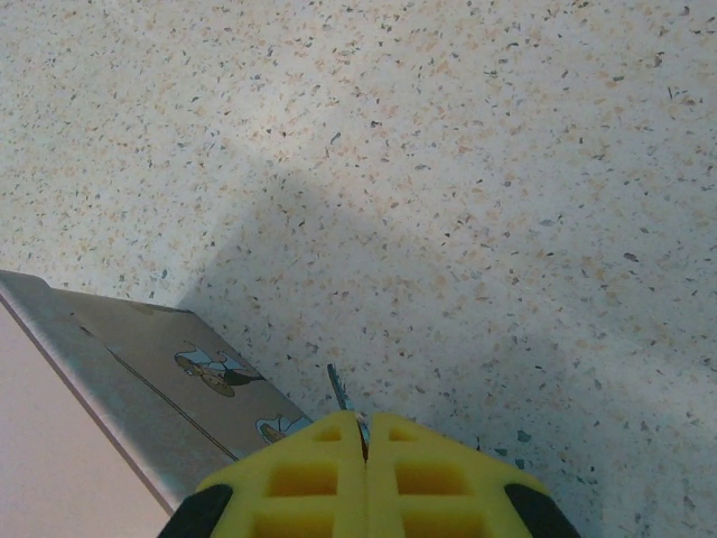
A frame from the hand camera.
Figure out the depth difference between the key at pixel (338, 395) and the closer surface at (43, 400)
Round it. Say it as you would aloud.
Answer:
six centimetres
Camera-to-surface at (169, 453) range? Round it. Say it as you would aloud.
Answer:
ten centimetres
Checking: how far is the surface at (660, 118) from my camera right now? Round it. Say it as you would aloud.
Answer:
fifteen centimetres
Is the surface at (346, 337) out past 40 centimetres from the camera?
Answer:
no
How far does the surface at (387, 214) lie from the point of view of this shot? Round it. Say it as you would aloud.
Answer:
eighteen centimetres
